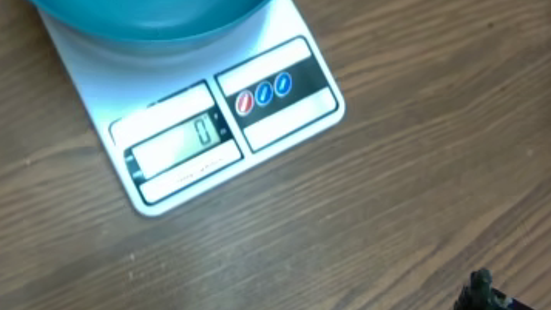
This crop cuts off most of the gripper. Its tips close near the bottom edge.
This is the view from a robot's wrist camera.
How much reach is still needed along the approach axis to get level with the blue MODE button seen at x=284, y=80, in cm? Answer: 23.5 centimetres
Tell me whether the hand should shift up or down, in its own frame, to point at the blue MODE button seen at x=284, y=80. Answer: down
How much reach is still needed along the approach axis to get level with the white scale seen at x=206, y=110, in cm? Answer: 21.6 centimetres
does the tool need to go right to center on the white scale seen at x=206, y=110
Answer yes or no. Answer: no
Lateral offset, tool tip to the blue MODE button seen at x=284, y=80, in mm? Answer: right by 40 millimetres
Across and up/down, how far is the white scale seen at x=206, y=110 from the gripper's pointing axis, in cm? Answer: left by 1.0 centimetres / down by 5.6 centimetres
